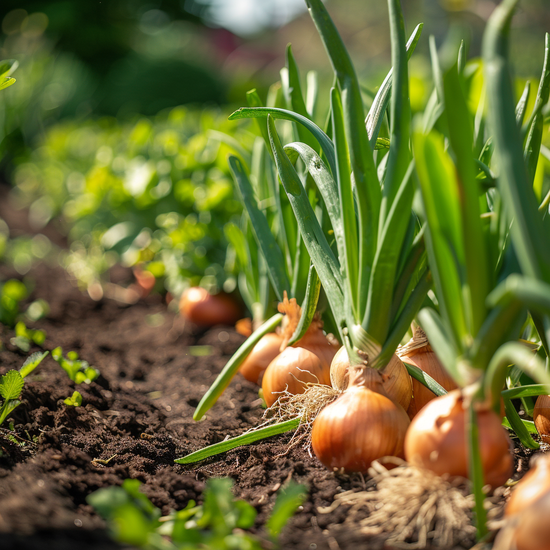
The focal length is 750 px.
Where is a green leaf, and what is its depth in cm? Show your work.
Location: (467, 201)
Edges: (454, 66), (478, 330)
Span in the image = √((478 − 454)² + (330 − 66)²) = 265 px
Physical span ≈ 20.0 cm
Depth = focal length × physical span / span in the image = 750 × 20.0 / 265 = 56.6 cm
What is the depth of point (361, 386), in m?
0.645
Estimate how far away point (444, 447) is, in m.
0.568
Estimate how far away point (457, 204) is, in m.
0.563
